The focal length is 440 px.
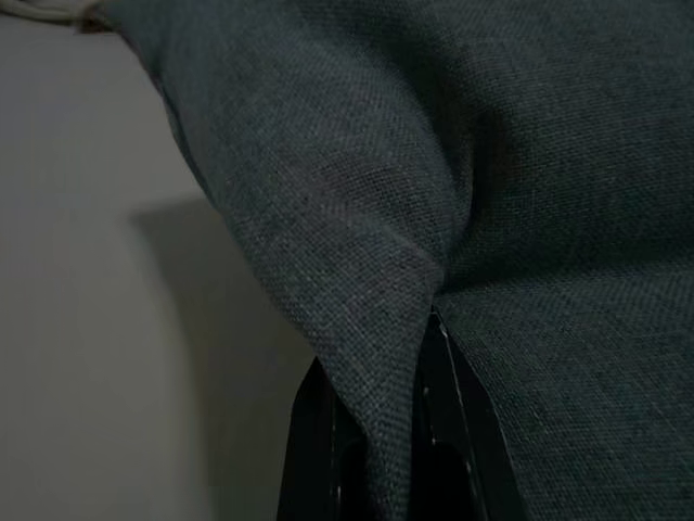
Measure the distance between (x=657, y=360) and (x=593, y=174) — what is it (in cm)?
3.9

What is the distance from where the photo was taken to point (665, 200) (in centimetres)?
8.9

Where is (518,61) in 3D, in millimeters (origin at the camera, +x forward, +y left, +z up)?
(87, -34, 39)

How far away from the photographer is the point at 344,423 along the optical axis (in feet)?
0.206

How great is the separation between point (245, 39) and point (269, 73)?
1.4cm

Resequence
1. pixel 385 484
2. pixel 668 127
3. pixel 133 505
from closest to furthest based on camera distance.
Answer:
pixel 385 484 → pixel 668 127 → pixel 133 505

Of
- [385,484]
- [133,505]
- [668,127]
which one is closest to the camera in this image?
[385,484]

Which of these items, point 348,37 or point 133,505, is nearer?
point 348,37

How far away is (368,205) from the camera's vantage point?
78 millimetres

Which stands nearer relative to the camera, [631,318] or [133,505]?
[631,318]

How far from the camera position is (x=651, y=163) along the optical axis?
8.7cm

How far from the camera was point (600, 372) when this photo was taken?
86 mm

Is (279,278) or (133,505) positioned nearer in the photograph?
(279,278)

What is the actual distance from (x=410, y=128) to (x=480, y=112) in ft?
0.049

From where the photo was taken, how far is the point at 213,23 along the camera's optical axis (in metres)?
0.108

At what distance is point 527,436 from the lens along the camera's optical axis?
0.264ft

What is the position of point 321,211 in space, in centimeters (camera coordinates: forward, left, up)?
(7.6, 0.5, 0.8)

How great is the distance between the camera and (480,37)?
3.45 inches

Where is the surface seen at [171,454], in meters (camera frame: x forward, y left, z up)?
(0.216, 0.087, -0.097)

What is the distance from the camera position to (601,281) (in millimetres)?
97

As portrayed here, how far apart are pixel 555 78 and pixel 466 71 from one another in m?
0.018

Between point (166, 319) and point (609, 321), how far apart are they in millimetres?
232
